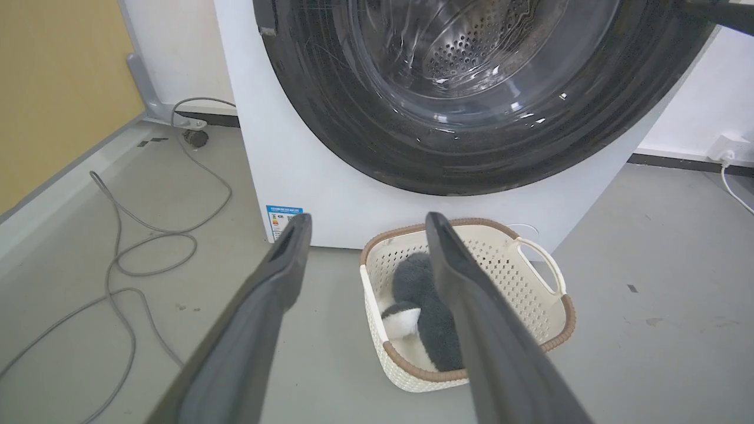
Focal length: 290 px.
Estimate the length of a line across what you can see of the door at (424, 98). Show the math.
Real span ~ 46.1 cm
Opposite edges: (287, 98), (663, 98)
Span in the image = 663 - 287 = 376 px
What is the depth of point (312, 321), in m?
0.528
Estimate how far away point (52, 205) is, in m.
0.652
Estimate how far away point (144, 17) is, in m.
0.790
